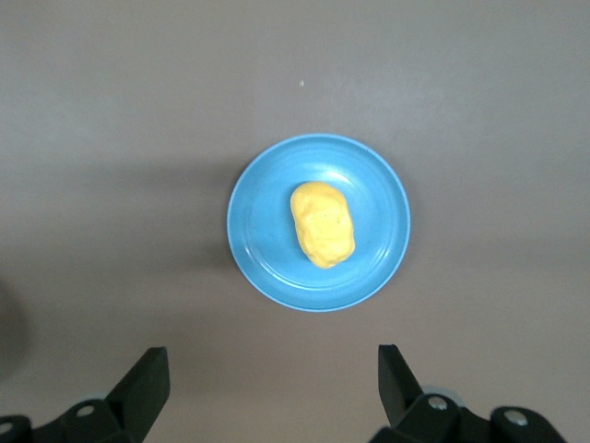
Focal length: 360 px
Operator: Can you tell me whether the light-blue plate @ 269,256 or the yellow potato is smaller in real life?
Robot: yellow potato
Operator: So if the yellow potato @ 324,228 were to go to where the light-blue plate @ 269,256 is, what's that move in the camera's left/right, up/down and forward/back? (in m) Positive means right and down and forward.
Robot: (-0.059, 0.032, 0.057)
